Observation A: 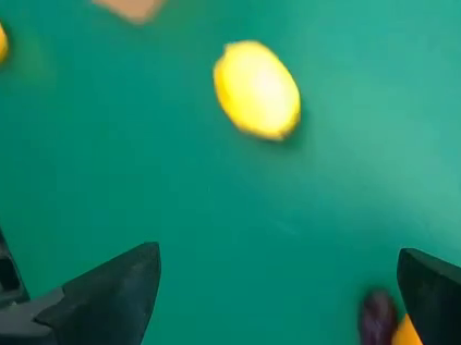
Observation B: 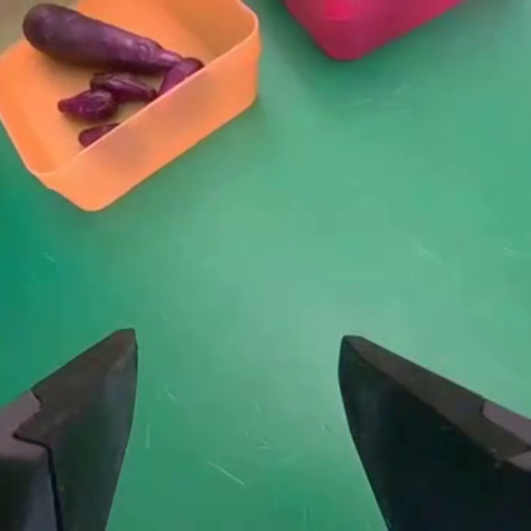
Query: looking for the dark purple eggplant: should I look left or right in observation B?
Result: Left.
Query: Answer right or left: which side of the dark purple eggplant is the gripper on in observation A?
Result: Left.
